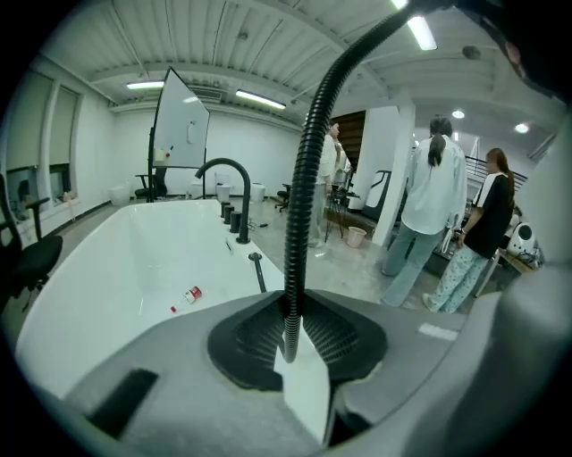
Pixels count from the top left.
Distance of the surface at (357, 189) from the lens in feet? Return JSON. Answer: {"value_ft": 9.0}
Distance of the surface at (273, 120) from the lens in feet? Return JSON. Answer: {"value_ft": 11.2}
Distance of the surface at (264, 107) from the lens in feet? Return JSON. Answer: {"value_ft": 10.3}
